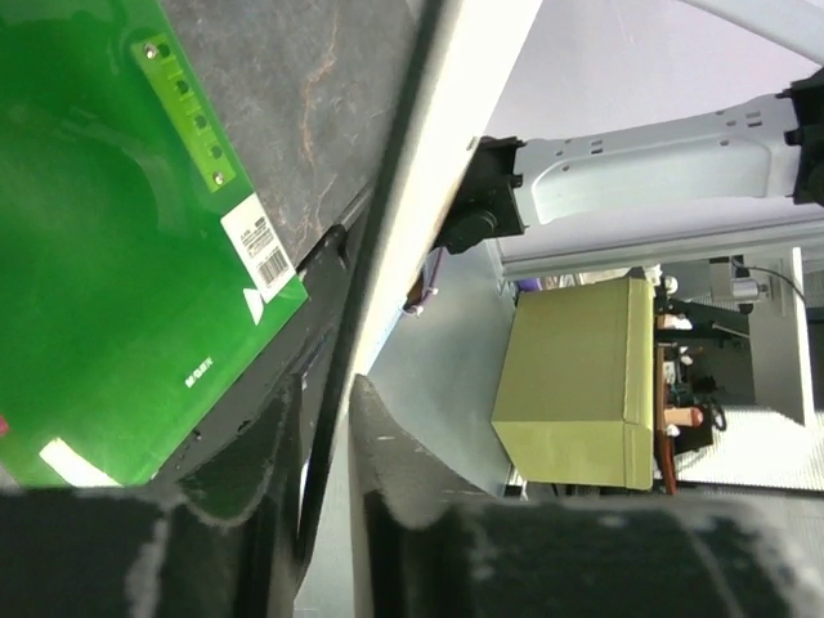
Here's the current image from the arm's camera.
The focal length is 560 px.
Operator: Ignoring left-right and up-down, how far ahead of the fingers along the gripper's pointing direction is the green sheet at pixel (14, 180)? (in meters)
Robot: About 0.147 meters, forward only.
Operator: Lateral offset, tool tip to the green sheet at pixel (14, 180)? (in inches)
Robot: Should be 6.2 inches to the left.
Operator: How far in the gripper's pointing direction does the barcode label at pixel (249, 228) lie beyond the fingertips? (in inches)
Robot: About 8.7 inches, forward only.
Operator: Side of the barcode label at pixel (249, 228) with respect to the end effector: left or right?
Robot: I'd say left.
